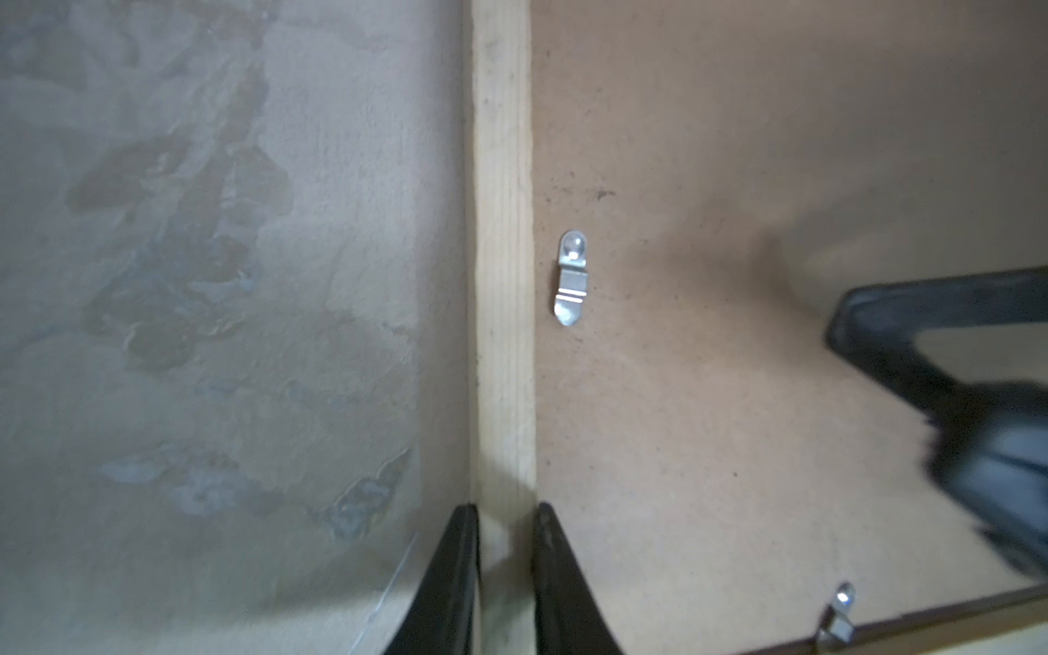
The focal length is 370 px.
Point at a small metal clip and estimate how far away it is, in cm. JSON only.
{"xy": [569, 298], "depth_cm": 10.7}
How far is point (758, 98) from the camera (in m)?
0.119
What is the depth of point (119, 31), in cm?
8.9
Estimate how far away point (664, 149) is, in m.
0.113
